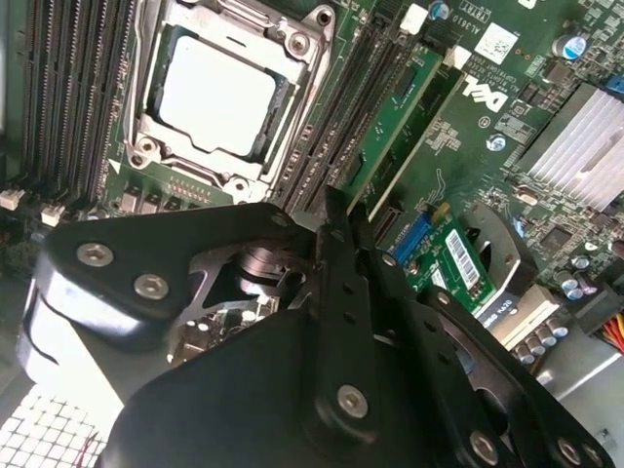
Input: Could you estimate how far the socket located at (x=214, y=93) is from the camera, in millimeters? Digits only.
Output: 163
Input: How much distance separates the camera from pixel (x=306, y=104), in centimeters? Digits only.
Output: 16.9
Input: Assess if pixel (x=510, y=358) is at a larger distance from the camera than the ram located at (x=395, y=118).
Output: no
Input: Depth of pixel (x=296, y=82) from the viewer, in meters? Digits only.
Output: 0.161
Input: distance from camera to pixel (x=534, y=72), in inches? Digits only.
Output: 6.3
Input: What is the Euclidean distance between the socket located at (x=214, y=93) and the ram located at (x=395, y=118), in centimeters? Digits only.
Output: 7.6
